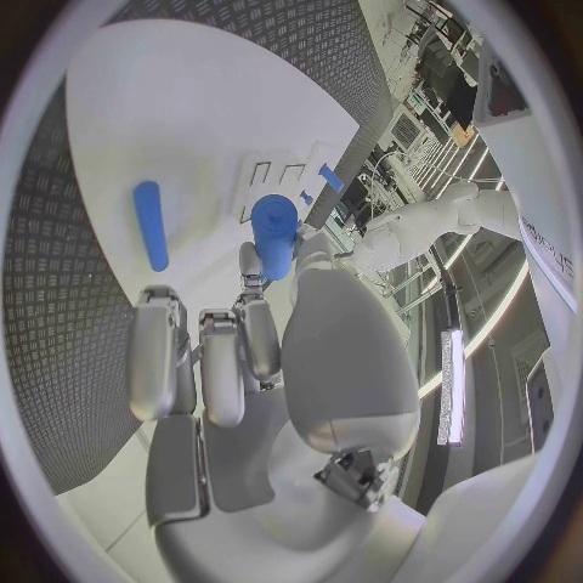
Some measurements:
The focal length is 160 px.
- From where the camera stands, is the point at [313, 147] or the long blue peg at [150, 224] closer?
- The long blue peg at [150, 224].
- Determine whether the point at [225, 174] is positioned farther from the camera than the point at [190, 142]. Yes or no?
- Yes.
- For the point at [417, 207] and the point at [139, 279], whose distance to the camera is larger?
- The point at [417, 207].
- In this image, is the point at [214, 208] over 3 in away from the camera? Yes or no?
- Yes.
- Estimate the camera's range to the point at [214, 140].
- About 3.3 in.
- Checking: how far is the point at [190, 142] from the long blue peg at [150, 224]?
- About 1.7 in.
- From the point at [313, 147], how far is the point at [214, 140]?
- About 5.8 in.
